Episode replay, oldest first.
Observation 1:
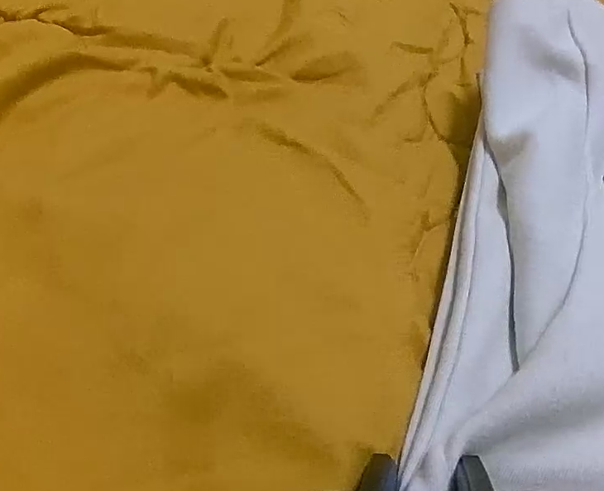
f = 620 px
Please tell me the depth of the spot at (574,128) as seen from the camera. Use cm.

Roughly 21.1 centimeters from the viewpoint.

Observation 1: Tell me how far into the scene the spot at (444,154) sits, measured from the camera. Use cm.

Maybe 25.4 centimeters.

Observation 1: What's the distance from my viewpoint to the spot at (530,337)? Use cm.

It's roughly 16.0 centimeters from the lens.

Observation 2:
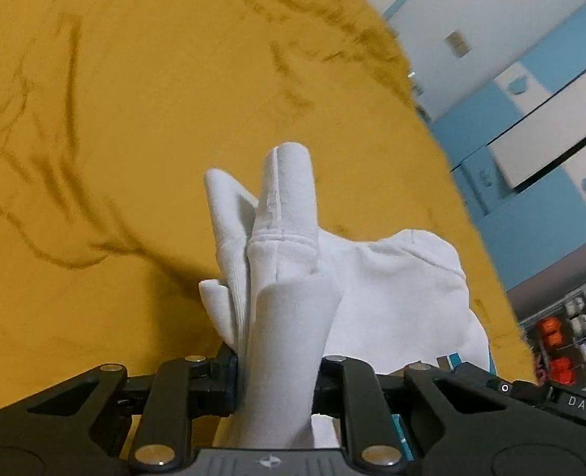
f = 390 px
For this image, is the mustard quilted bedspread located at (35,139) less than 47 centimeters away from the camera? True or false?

true

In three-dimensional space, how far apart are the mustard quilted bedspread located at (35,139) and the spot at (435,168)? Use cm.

Around 92.1 centimeters, point to point.

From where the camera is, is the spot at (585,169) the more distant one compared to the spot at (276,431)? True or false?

true

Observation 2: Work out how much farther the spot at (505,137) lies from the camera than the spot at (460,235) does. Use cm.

The spot at (505,137) is 105.2 centimeters farther back.

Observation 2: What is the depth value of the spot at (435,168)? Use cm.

It's 94.3 centimeters away.

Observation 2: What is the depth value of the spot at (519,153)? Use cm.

Maybe 170.5 centimeters.

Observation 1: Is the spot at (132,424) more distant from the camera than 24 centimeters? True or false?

false

